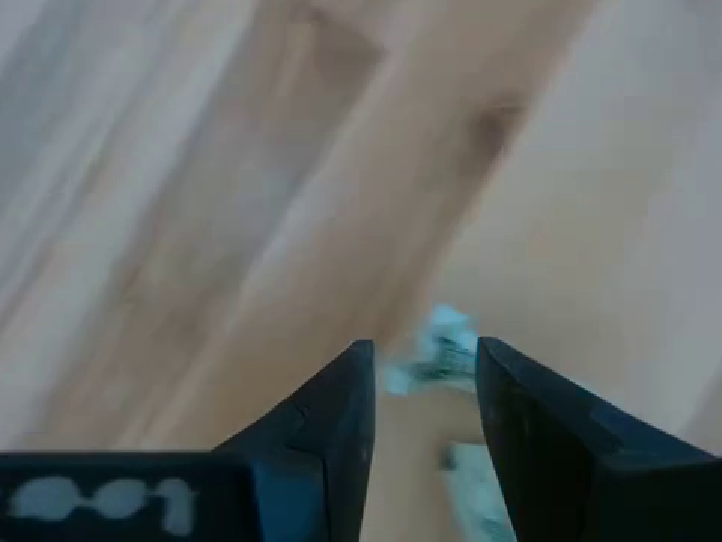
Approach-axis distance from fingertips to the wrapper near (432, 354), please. 0.026 m along the approach axis.
